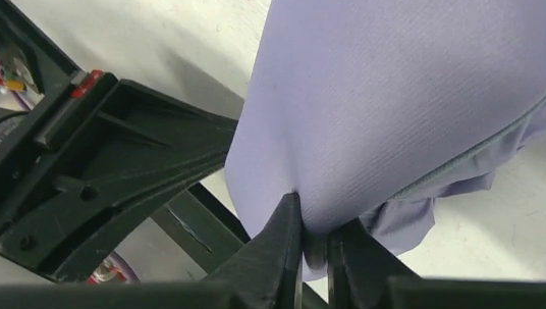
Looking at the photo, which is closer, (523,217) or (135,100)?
(523,217)

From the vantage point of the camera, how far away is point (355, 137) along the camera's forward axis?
0.105m

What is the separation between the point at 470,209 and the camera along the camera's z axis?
0.176 meters

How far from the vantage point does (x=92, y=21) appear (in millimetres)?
328

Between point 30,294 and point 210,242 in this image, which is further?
point 210,242

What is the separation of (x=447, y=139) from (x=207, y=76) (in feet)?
0.623

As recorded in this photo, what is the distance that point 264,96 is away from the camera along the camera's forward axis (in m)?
0.143

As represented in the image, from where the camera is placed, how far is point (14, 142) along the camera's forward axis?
22.5 centimetres

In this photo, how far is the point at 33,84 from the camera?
49.7 centimetres

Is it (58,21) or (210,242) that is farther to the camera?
(210,242)

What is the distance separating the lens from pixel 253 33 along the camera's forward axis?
0.210m

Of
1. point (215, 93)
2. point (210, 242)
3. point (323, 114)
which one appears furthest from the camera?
point (210, 242)

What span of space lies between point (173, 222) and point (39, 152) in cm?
24.5

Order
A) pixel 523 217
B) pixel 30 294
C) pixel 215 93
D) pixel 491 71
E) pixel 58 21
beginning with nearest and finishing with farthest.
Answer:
pixel 30 294
pixel 491 71
pixel 523 217
pixel 215 93
pixel 58 21

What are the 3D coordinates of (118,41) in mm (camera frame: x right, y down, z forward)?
(-105, -78, 318)

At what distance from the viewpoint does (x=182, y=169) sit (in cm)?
22.5

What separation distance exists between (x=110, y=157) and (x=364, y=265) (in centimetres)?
18.2

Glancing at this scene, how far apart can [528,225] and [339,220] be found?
9.2cm

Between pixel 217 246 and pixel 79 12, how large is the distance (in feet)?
0.737

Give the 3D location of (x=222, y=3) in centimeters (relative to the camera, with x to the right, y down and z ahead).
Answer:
(-2.3, -7.2, 21.3)

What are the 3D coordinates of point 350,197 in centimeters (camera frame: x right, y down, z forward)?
(2.0, 1.1, 11.1)

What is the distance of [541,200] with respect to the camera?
14.9cm
